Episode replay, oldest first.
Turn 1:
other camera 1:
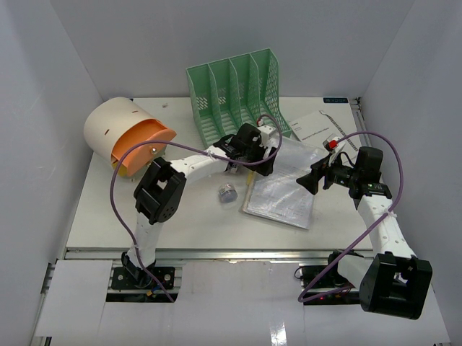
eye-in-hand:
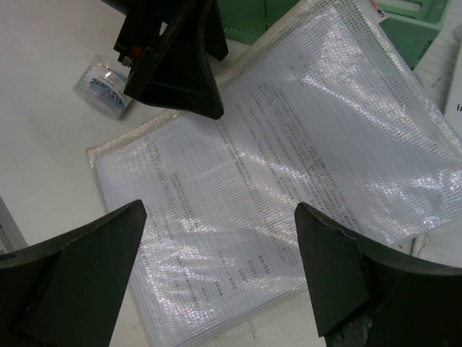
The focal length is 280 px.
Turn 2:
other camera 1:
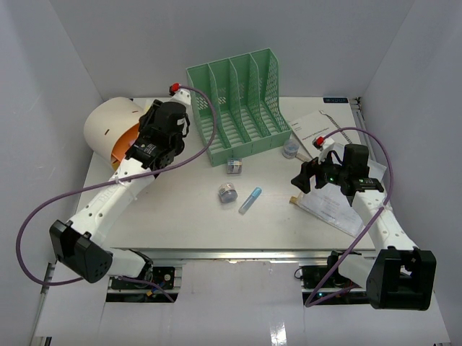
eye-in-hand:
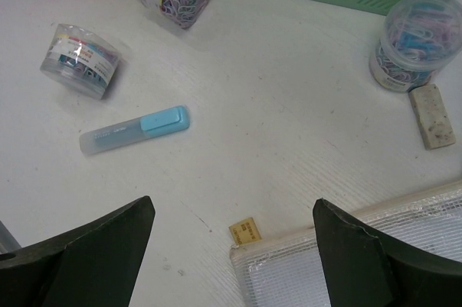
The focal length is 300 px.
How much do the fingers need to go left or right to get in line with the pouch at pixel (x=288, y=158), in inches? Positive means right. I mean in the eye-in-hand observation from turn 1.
+2.5
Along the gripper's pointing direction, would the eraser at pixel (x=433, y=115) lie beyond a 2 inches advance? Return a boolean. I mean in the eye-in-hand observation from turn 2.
True
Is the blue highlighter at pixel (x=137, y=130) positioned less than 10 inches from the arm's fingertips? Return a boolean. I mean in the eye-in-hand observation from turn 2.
True
